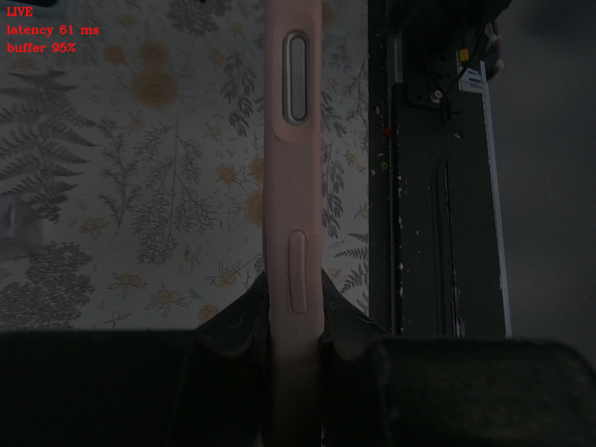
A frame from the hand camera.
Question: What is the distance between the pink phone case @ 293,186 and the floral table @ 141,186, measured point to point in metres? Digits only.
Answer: 0.311

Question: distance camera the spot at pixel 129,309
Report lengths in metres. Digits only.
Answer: 0.318

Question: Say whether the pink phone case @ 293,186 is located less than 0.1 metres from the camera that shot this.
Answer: yep

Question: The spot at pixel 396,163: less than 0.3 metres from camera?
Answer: nope

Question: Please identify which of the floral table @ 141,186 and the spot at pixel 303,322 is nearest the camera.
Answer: spot at pixel 303,322

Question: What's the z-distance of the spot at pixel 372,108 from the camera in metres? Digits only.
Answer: 0.442

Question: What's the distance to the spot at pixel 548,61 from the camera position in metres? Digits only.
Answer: 0.500

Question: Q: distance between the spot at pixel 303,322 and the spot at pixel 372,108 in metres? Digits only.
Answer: 0.409

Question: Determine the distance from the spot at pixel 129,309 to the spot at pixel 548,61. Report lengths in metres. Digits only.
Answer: 0.609

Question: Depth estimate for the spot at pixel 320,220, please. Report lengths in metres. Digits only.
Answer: 0.077

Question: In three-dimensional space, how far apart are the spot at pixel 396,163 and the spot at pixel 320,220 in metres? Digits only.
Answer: 0.360

